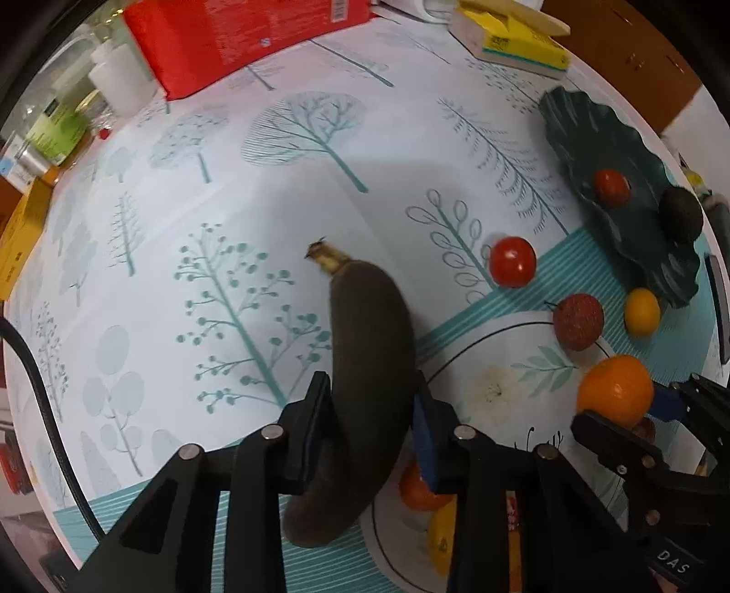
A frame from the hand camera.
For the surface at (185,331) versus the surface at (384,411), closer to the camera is the surface at (384,411).
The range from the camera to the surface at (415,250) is 15 centimetres.
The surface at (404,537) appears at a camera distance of 11 centimetres.
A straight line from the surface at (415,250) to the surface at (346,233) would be 4 centimetres long.
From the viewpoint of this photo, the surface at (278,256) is 15 centimetres away.
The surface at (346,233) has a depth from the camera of 15 centimetres.
